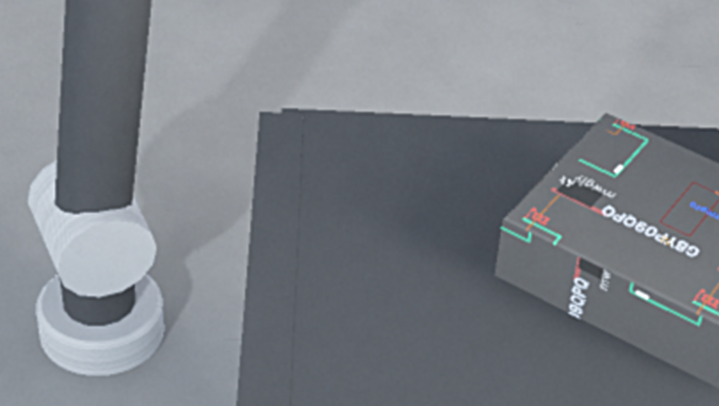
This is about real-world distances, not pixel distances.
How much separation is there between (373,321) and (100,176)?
53.5 centimetres

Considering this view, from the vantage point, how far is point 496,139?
1.980 ft

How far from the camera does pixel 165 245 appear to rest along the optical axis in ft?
4.056

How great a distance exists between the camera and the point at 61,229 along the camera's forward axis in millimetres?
1054

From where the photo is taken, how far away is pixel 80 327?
1120 mm

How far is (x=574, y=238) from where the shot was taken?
52.2 centimetres

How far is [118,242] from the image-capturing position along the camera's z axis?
1060 millimetres

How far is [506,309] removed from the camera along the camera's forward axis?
53.6 cm

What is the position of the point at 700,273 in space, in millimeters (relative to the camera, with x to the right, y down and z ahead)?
(112, 23, 512)

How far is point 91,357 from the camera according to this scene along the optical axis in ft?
3.661

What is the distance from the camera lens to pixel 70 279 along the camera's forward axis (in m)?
1.064

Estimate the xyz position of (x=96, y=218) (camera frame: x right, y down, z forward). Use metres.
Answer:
(-0.172, 0.011, 1.047)

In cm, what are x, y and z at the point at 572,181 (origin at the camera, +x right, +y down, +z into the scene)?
(7.4, -0.7, 54.4)
